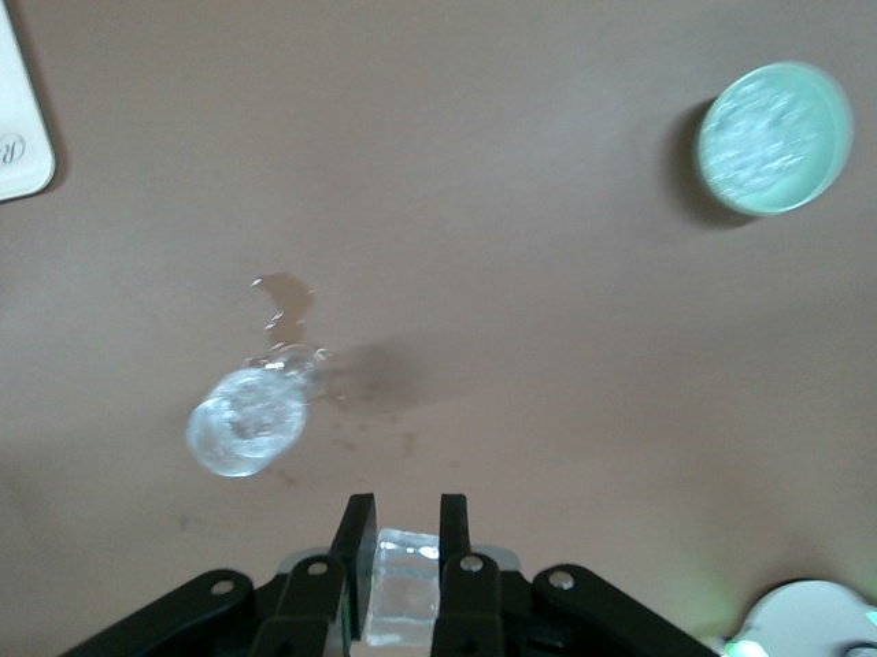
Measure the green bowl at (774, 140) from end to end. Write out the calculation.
Physical size ≈ 14.7 cm
Opposite edges: (717, 197), (834, 81)
Size in pixels = √((834 − 717)² + (197 − 81)²) = 165 px
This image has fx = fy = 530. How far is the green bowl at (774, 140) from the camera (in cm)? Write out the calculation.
Distance = focal length × physical size ÷ size in pixels = 530 × 14.7 ÷ 165 = 47.2 cm
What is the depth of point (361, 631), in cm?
12.8
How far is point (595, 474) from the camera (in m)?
0.600
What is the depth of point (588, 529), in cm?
61.1
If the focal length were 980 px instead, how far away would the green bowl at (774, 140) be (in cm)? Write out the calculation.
Distance = focal length × physical size ÷ size in pixels = 980 × 14.7 ÷ 165 = 87.3 cm
